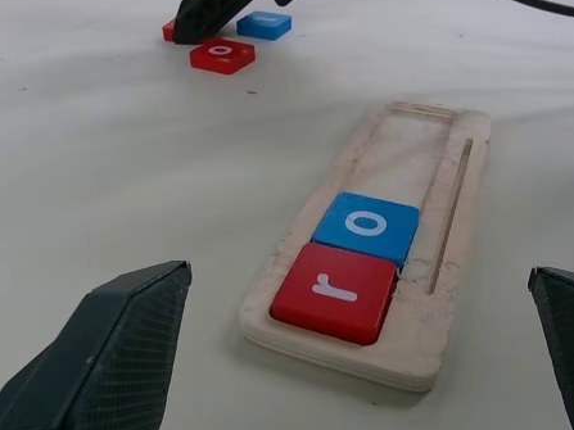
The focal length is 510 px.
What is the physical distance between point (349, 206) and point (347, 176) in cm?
2.7

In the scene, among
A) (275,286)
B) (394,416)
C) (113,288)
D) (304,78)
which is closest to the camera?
(113,288)

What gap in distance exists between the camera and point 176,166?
0.715ft

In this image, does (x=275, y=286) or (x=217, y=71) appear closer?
(x=275, y=286)

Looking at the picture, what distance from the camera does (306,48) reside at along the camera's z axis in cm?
33.0

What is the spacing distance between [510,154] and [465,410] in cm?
13.8

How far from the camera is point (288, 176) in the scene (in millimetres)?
210

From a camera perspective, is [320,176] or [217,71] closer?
[320,176]

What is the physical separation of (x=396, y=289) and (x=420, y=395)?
0.032 m

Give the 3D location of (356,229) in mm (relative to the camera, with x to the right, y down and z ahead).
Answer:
(23, 5, 163)

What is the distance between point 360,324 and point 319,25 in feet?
0.949

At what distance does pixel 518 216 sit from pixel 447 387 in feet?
0.279

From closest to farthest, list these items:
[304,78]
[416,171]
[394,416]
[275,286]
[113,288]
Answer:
[113,288] < [394,416] < [275,286] < [416,171] < [304,78]

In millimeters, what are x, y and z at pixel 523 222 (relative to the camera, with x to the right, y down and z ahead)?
(87, 3, 181)

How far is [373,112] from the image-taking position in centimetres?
24.4

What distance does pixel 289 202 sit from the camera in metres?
0.195

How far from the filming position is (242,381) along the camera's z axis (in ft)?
0.431

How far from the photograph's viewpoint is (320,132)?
9.45 inches

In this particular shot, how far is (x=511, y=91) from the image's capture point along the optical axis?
27.7 centimetres

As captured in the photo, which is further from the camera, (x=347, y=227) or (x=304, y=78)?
(x=304, y=78)

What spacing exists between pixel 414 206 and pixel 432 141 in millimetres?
52

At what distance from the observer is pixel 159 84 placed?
0.953 ft

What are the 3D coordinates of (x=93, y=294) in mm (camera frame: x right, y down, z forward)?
(-28, 12, 75)
